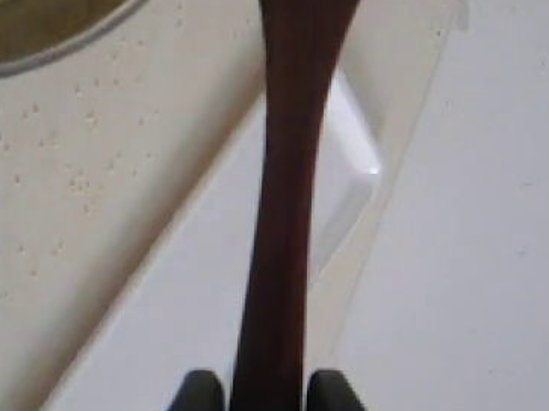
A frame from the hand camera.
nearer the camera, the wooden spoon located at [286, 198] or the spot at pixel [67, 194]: The wooden spoon located at [286, 198]
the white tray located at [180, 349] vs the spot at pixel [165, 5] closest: The spot at pixel [165, 5]
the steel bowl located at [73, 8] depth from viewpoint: 16.7 cm
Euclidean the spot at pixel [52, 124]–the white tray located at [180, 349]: 19.1 cm
